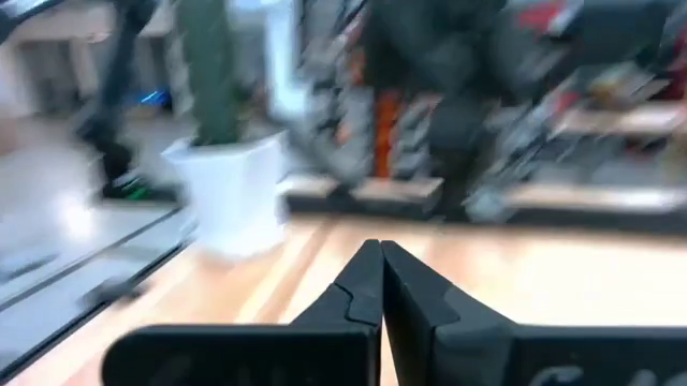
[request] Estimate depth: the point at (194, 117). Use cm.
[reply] About 39.7 cm from the camera.
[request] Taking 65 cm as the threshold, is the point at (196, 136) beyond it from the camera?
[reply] nope
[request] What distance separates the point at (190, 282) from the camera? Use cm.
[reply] Around 39.4 cm.
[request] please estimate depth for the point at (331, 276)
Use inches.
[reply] About 15.8 in.
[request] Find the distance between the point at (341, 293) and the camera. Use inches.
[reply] It's about 2.7 in away.
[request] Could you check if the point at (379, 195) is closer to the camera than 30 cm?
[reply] nope
